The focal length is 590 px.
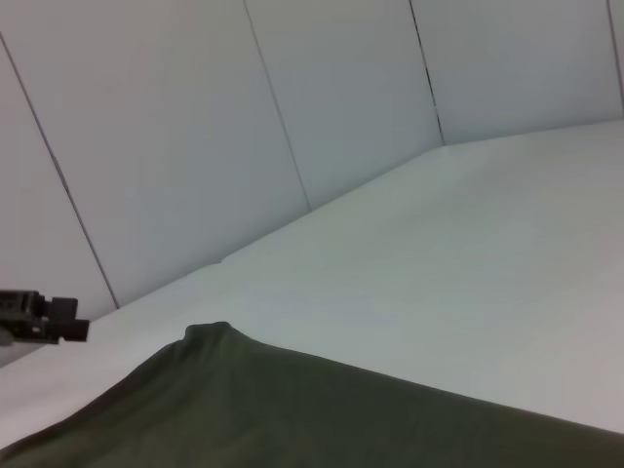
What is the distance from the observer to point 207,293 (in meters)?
0.777

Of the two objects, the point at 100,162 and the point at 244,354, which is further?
the point at 100,162

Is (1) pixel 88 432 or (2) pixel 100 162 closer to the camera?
(1) pixel 88 432

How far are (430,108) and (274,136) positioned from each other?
40.3 centimetres

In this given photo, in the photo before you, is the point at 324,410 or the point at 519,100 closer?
the point at 324,410

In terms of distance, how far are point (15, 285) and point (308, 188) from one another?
505mm

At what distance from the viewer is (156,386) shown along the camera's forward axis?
527 millimetres

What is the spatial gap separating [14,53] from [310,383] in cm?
61.3

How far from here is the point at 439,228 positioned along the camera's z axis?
73.8 centimetres

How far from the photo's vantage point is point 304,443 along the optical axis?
0.382 metres

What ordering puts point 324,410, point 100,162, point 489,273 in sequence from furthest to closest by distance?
point 100,162 → point 489,273 → point 324,410

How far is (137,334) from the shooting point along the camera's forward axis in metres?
0.706

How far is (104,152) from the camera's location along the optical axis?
0.847 meters

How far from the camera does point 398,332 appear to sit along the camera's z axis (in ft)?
1.630

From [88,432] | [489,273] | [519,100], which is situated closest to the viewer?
[88,432]

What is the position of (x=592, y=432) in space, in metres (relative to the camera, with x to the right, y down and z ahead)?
(0.143, 0.102, 0.311)

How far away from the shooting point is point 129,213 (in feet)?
2.862

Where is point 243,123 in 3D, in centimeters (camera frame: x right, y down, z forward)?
(-12.4, -18.9, 98.8)

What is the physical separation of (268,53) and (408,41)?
0.339m

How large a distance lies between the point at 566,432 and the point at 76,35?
2.571 feet

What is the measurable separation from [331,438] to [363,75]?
88.7 cm

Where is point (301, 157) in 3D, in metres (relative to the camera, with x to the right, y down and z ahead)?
(-0.028, -0.143, 1.066)

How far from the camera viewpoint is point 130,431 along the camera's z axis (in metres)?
0.465
